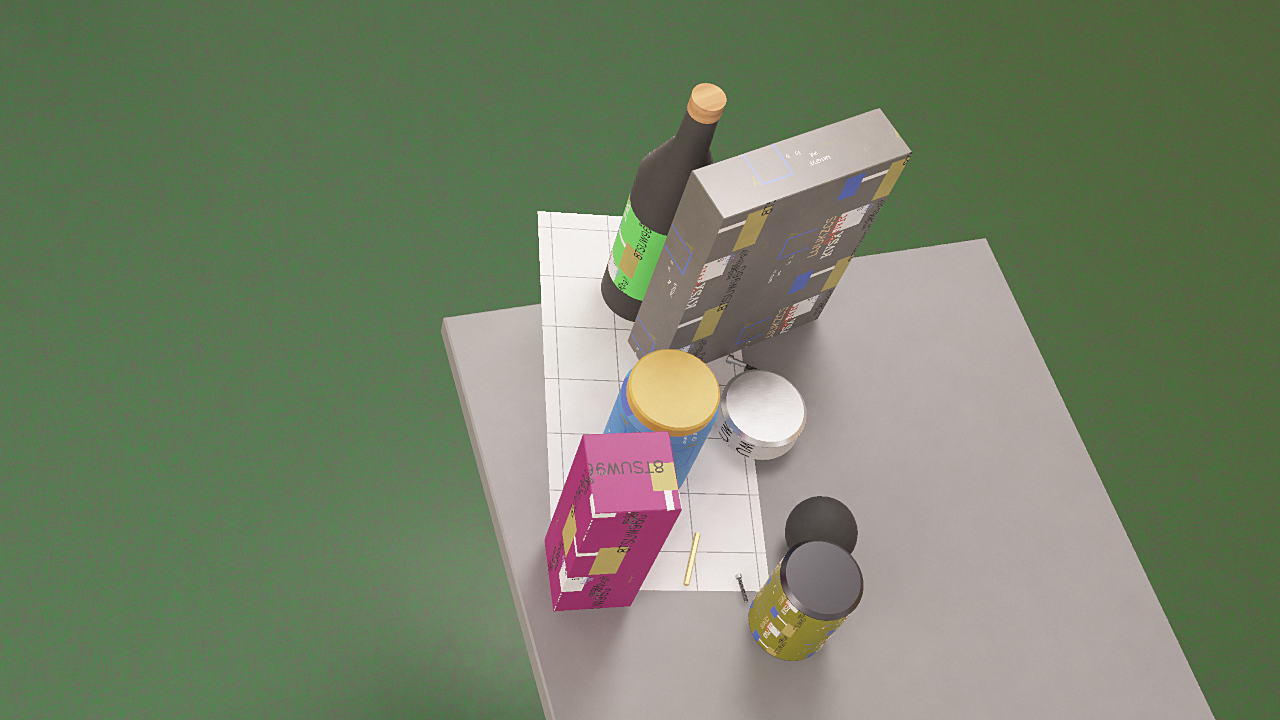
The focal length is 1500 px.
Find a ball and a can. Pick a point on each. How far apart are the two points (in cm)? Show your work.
Ball: at (822, 523), depth ≈ 134.5 cm
Can: at (760, 414), depth ≈ 142.5 cm
Difference across the image ≈ 10.7 cm
Depth difference = 142.5 - 134.5 = 8.0 cm
Distance = √(difference across the image² + depth difference²) = √(10.7² + 8.0²) = 13.4 cm
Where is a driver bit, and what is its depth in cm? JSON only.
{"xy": [691, 559], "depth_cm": 136.7}
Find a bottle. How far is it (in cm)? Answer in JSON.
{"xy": [658, 202], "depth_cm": 133.4}
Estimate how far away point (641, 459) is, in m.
1.18
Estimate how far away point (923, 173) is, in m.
2.68
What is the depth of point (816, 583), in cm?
126.2
